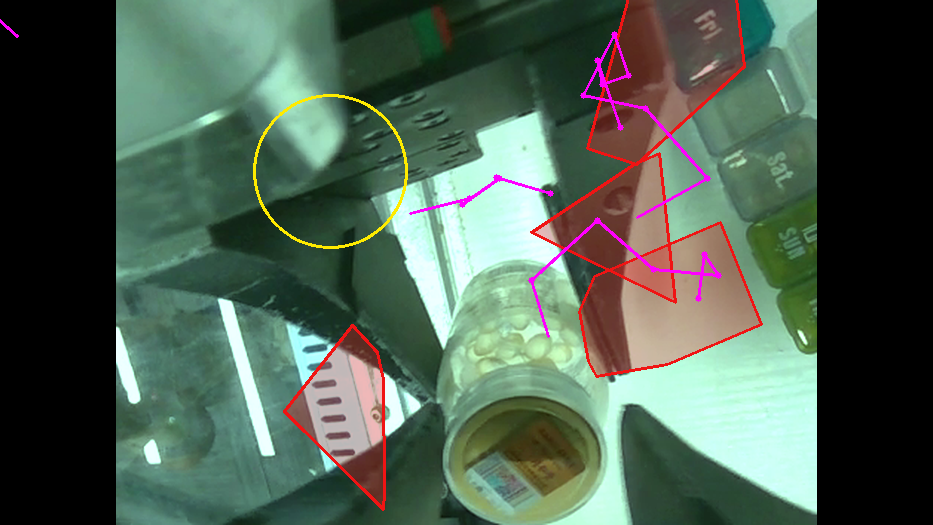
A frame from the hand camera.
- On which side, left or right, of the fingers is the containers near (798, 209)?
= right
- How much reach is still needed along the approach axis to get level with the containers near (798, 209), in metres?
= 0.098
